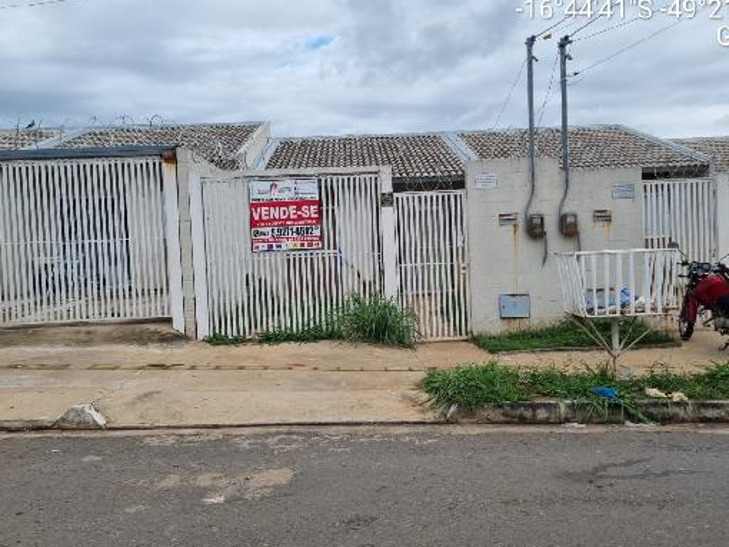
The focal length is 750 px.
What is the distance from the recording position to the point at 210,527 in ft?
13.5

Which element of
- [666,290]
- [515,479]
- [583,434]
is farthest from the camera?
[666,290]

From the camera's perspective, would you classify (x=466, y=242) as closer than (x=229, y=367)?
No

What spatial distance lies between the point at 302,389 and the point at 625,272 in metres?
5.05

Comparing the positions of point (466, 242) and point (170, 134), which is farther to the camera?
point (170, 134)

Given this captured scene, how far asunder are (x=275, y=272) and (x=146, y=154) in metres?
2.32

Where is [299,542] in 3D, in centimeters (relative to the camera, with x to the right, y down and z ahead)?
(-34, 140, 390)

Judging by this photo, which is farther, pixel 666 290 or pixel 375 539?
pixel 666 290

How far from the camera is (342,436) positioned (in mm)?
6066

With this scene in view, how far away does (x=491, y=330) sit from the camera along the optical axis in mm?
10382

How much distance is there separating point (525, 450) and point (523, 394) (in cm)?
121

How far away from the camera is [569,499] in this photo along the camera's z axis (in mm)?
4500

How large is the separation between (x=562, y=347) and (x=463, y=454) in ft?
14.6

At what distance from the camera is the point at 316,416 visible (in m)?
6.54

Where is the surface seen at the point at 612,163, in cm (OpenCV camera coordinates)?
(610, -271, 1833)

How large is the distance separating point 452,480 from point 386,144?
17619 millimetres

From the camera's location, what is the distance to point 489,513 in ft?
14.0

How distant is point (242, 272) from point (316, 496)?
19.1 ft

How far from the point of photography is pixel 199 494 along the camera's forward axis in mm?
4670

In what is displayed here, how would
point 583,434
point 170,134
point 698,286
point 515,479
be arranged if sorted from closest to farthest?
point 515,479 < point 583,434 < point 698,286 < point 170,134

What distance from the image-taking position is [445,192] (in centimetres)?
1031

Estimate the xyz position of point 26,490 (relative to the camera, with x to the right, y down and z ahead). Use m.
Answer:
(-2.15, 1.38, 4.80)

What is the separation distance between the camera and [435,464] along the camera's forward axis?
5.25 meters
